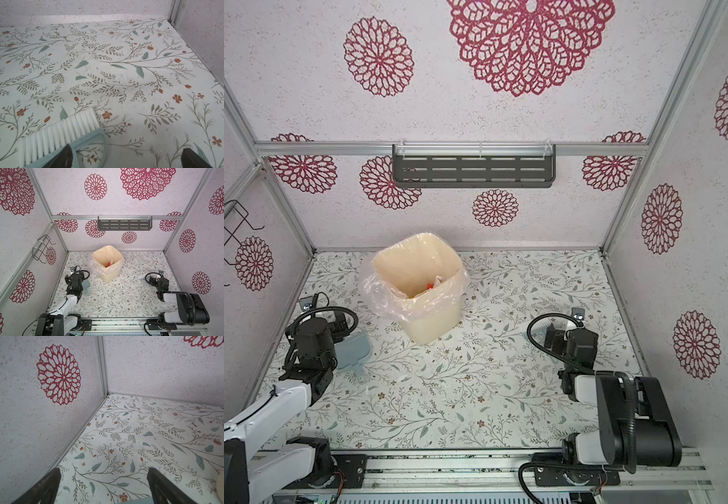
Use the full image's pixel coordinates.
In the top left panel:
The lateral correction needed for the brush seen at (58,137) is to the left.
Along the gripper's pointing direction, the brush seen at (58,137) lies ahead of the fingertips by 5.3 cm.
